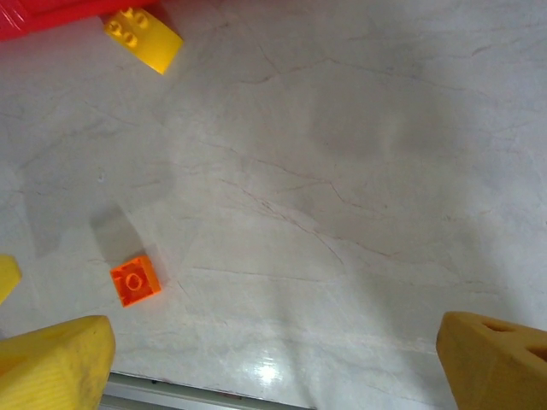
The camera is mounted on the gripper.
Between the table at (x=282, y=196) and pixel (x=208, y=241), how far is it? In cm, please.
approx 6.7 cm

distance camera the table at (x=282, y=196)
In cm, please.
Around 24.2 cm.

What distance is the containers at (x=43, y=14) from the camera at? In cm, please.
The camera is 25.5 cm from the containers at (x=43, y=14).

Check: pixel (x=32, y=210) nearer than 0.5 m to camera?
Yes.

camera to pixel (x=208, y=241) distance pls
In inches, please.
About 10.1 in.

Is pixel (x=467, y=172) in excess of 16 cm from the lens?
Yes.

